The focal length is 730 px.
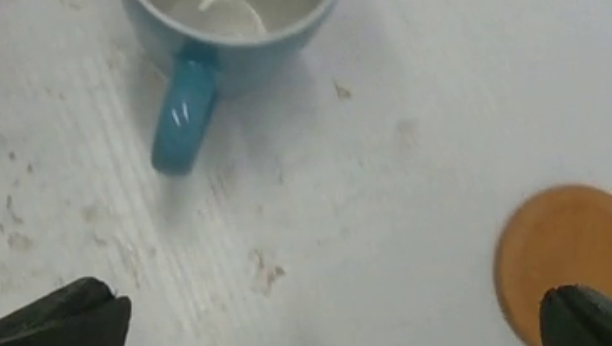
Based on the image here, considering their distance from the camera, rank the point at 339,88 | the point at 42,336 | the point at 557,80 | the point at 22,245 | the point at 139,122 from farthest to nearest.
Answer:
the point at 557,80 > the point at 339,88 > the point at 139,122 > the point at 22,245 > the point at 42,336

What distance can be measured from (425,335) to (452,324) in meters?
0.014

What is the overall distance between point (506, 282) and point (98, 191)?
193 mm

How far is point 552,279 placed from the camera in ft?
1.153

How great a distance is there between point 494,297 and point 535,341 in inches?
1.11

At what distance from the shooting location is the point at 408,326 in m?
0.338

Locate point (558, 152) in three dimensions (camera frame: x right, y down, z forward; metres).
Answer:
(0.131, -0.010, 0.372)

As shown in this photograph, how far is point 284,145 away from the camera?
346 mm

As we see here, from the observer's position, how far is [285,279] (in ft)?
1.090

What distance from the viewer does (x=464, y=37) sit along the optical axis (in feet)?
1.234

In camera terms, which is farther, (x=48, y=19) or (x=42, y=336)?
(x=48, y=19)

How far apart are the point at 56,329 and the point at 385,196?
24.5cm

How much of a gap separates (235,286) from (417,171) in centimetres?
10.4

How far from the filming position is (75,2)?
34.2cm

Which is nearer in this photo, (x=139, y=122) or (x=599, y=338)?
(x=599, y=338)

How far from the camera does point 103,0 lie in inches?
13.56

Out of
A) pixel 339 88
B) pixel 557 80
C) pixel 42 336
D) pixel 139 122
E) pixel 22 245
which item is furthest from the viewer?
pixel 557 80

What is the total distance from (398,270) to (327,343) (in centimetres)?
4.8

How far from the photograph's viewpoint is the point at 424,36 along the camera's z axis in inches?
14.62

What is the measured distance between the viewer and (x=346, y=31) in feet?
1.195

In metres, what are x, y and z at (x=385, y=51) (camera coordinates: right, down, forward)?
(0.040, -0.060, 0.366)

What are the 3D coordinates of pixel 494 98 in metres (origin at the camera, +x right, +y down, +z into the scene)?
(0.097, -0.038, 0.372)

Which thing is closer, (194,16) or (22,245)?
(22,245)
